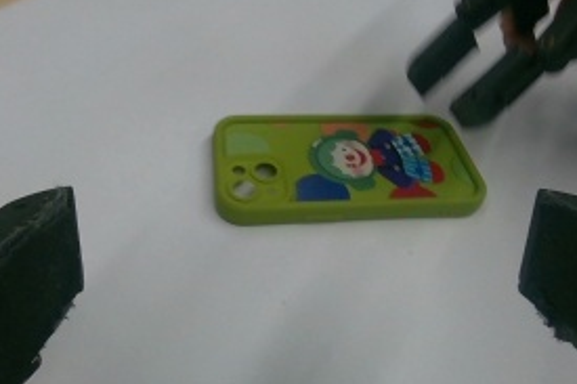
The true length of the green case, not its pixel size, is 15.2 cm.
